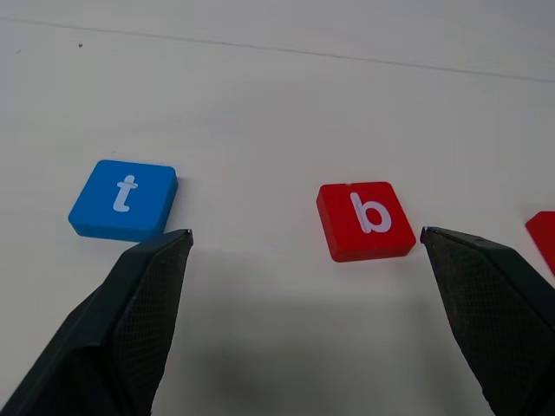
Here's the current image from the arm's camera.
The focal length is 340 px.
How much farther than the surface at column 324, row 385 is the surface at column 104, row 185 from the camera? Measure in m.
The surface at column 104, row 185 is farther by 0.024 meters.
For my depth test, please say which of the surface at column 404, row 254 and the surface at column 285, row 139 is the farther object.
The surface at column 285, row 139, I'd say.
Can you measure the surface at column 285, row 139 to the surface at column 257, row 283? Measure in m.
Estimated: 0.083 meters.
